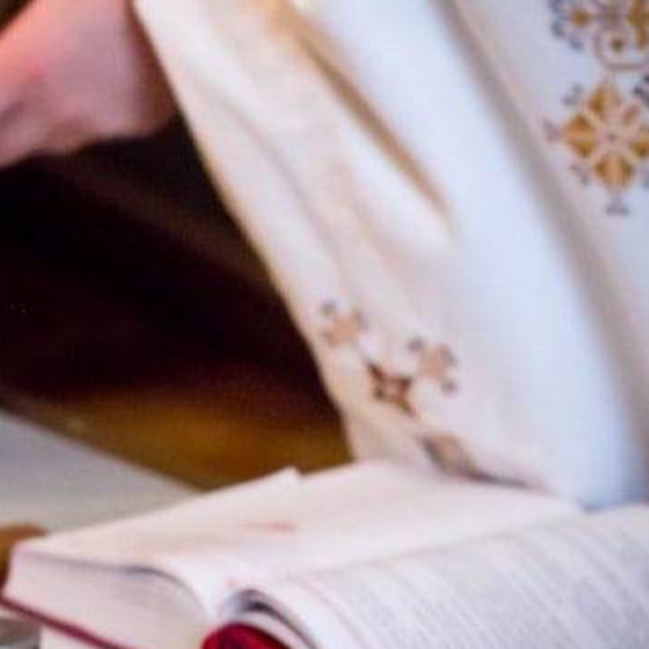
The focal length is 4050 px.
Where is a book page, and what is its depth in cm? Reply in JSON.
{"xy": [303, 527], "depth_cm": 167.3}
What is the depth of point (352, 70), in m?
1.69
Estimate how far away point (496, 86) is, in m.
1.69
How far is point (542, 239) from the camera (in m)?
1.69
